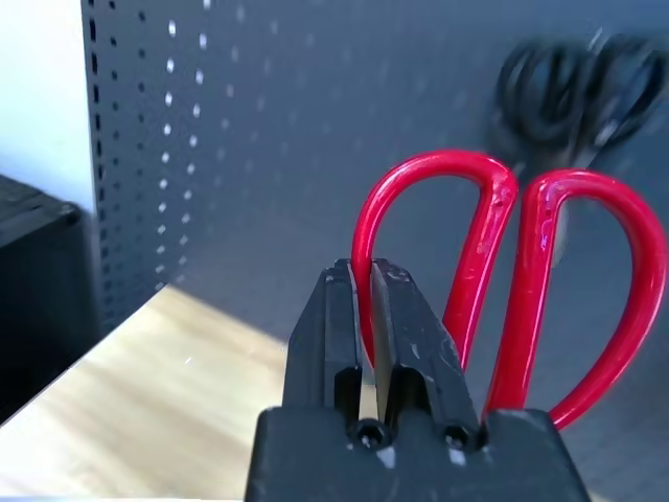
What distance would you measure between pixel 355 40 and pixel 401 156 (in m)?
0.073

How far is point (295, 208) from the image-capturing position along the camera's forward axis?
306 millimetres

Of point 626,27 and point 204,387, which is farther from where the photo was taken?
point 204,387

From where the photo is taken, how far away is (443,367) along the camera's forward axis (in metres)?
0.078

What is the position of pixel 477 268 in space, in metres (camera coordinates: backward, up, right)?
(-0.110, -0.004, 0.039)

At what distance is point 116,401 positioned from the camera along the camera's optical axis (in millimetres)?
309

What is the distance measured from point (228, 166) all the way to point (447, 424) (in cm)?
27.6

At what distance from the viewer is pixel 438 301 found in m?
0.304

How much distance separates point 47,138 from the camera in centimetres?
54.2

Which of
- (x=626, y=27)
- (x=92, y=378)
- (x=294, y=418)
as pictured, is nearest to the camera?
(x=294, y=418)

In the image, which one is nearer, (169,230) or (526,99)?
(526,99)

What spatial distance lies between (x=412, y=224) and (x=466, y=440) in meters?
0.226

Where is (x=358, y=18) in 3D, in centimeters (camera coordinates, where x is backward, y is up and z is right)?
(-23.2, 13.2, 1.5)

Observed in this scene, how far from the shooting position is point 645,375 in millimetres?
281

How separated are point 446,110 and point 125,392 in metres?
0.305

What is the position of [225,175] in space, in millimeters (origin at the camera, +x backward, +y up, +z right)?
(-312, 58, -80)

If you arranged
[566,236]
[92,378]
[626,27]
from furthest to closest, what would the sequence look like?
[92,378]
[566,236]
[626,27]

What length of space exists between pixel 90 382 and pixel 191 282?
11.2 cm

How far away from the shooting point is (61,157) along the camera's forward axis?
0.542 m

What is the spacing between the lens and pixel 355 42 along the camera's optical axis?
0.239m

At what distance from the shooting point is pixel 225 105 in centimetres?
28.4

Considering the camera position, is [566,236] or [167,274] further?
[167,274]

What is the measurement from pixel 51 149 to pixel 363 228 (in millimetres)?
586
